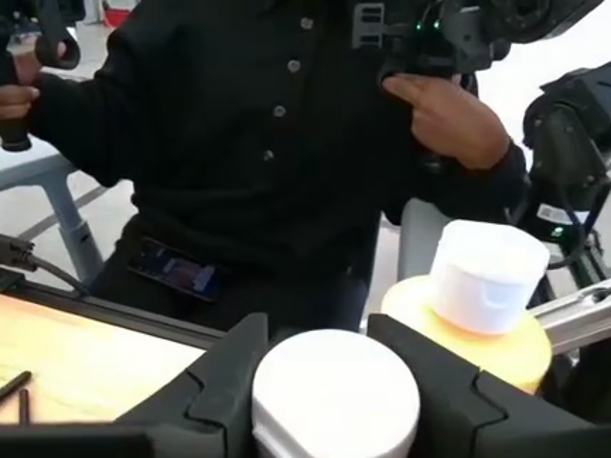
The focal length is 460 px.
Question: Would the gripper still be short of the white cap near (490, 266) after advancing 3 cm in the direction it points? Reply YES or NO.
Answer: NO

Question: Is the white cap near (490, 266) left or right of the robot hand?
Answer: right

